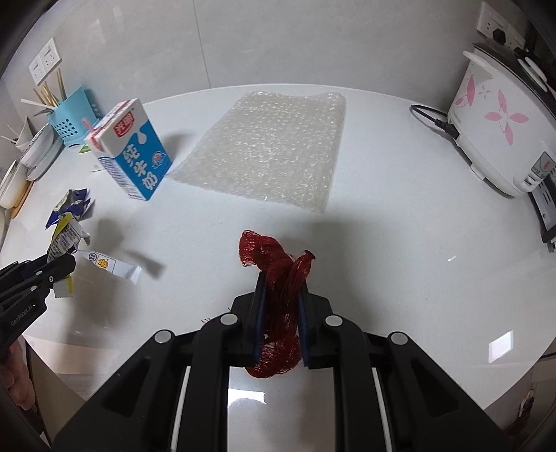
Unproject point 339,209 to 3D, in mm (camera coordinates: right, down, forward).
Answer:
(56, -18, 210)

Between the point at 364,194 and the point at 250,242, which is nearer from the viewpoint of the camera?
the point at 250,242

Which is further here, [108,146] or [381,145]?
[381,145]

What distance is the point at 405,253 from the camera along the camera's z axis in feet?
0.61

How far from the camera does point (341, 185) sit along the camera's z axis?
22.3 cm

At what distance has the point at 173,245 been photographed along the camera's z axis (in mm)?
193

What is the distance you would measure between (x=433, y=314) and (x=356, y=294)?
0.09m

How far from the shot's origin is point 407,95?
32.3 centimetres

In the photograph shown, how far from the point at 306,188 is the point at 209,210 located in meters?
0.10

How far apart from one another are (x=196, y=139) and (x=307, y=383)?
1.030 feet

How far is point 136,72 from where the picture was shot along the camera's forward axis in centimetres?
27.3

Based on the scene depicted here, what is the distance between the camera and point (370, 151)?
25.1 cm

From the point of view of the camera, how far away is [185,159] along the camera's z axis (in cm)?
24.5

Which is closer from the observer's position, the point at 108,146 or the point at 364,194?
the point at 108,146

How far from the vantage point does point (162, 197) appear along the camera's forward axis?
22.1 cm

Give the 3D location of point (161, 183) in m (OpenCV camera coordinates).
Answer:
(-0.152, -0.055, 0.232)

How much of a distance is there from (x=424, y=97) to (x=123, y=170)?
1.732ft
